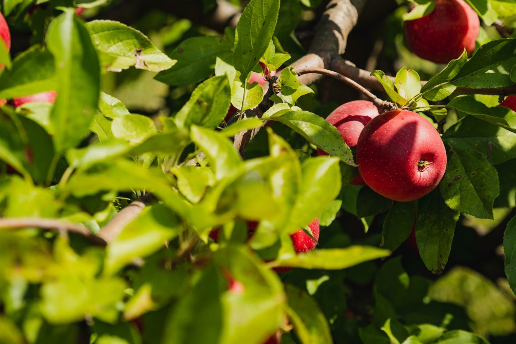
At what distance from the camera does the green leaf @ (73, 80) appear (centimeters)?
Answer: The green leaf @ (73, 80) sits about 56.9 cm away.
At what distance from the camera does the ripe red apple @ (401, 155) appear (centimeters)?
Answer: The ripe red apple @ (401, 155) sits about 71.9 cm away.
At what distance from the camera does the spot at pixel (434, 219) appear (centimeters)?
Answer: The spot at pixel (434, 219) sits about 78.1 cm away.
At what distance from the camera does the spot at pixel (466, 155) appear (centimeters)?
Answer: The spot at pixel (466, 155) sits about 76.8 cm away.
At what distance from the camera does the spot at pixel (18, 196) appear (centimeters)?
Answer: The spot at pixel (18, 196) sits about 54.8 cm away.
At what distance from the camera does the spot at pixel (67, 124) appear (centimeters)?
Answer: The spot at pixel (67, 124) sits about 56.7 cm away.
